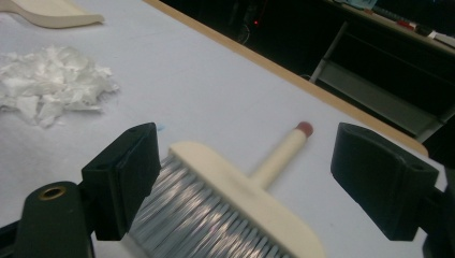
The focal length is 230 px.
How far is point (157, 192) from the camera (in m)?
0.191
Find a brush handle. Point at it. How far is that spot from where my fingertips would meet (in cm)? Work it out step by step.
Where the fingertips would meet: pixel (245, 142), depth ≈ 11.2 cm
Brush handle: pixel (263, 177), depth ≈ 24.6 cm
Ahead = object depth − fingertip depth = 24.6 − 11.2 = 13.4 cm
Right of the fingertips ≈ 2.9 cm
Down from the fingertips ≈ 4.5 cm
Straight-line distance = √(ahead² + right² + down²) = √(13.4² + 2.9² + 4.5²) = 14.4 cm
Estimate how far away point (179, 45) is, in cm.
42.7
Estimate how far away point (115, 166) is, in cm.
6.7
